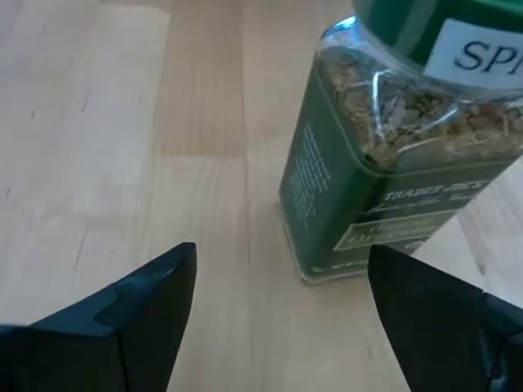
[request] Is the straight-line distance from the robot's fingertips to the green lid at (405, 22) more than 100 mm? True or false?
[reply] False.
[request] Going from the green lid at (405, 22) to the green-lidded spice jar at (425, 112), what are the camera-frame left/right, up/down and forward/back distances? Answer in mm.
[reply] right: 9, down: 13 and forward: 11
